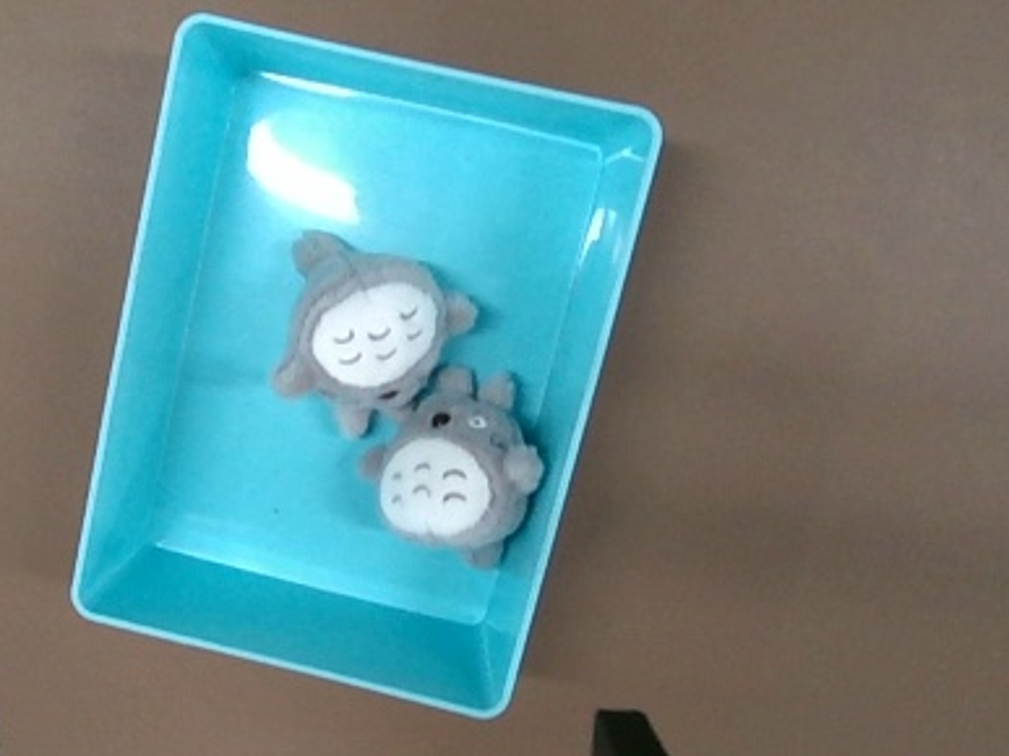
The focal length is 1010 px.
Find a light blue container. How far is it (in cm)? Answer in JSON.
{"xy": [199, 248], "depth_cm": 60.1}
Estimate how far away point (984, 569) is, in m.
0.601
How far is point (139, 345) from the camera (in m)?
0.553
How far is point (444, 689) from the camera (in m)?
0.553
